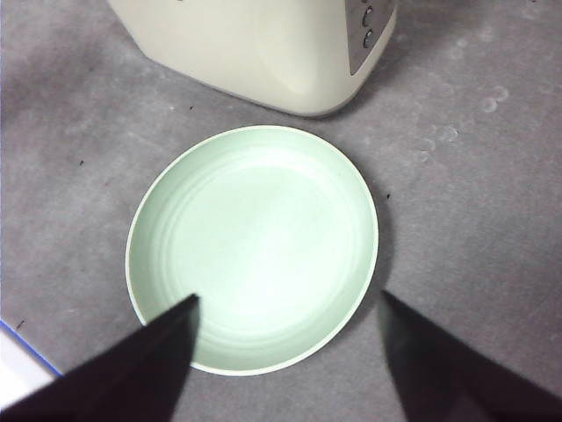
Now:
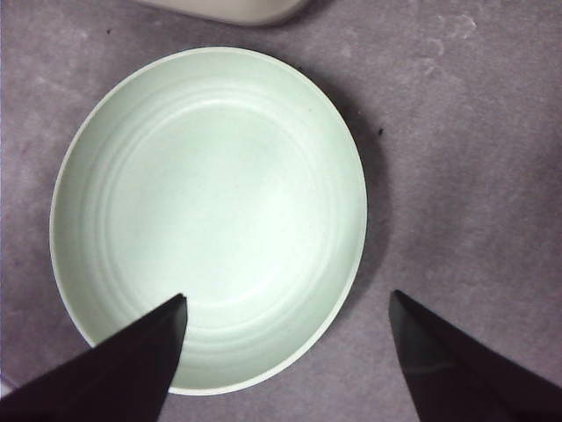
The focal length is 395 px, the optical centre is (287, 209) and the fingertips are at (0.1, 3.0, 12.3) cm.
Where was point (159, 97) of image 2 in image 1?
[227, 155]
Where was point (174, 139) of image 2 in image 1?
[233, 186]
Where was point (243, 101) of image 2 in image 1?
[289, 165]
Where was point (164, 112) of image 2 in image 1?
[229, 167]
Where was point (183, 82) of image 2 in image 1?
[247, 147]
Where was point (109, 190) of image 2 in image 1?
[176, 218]
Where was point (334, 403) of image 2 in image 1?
[340, 399]
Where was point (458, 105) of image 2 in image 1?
[444, 183]
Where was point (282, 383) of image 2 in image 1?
[298, 380]
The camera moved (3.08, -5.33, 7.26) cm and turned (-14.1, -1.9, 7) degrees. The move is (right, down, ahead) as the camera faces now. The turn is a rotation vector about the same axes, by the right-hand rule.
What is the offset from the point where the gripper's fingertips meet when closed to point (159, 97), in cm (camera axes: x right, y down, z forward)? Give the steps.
Match in image 1: (227, 155)
Lens distortion: small
Without the rotation = (227, 155) rotated by (14.1, 1.9, -7) degrees = (224, 59)
Shift in x = 224 - 159 = 65 px
Pixels from centre = 224 - 287 = -63 px
Depth = (focal length × move right - pixels from centre × move ahead) / shift = (395 × 3.08 - (-63) × 7.26) / 65 = (1216.6 - (-457.38)) / 65 = 1673.98 / 65 = 25.8 cm
Right of the camera = (x - centre x) × depth / focal length = (159 - 287) × 25.8 / 395 = -8.4 cm
Down from the camera = (y - centre y) × depth / focal length = (97 - 209) × 25.8 / 395 = -7.3 cm
Offset = (right, down, depth) - fingertips = (-8.4, -7.3, 25.8) - (0.1, 3.0, 12.3) = (-8.5, -10.3, 13.5) cm
Between the fingers? no
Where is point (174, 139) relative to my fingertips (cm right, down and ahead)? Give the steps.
Match in image 1: (233, 186)
Lens distortion: small
Without the rotation = (233, 186) rotated by (14.1, 1.9, -7) degrees = (236, 92)
Shift in x = 236 - 174 = 62 px
Pixels from centre = 236 - 287 = -51 px
Depth = (focal length × move right - pixels from centre × move ahead) / shift = (395 × 3.08 - (-51) × 7.26) / 62 = (1216.6 - (-370.26)) / 62 = 1586.86 / 62 = 25.6 cm
Right of the camera = (x - centre x) × depth / focal length = (174 - 287) × 25.6 / 395 = -7.3 cm
Down from the camera = (y - centre y) × depth / focal length = (139 - 209) × 25.6 / 395 = -4.5 cm
Offset = (right, down, depth) - fingertips = (-7.3, -4.5, 25.6) - (0.1, 3.0, 12.3) = (-7.4, -7.5, 13.3) cm
Between the fingers? no
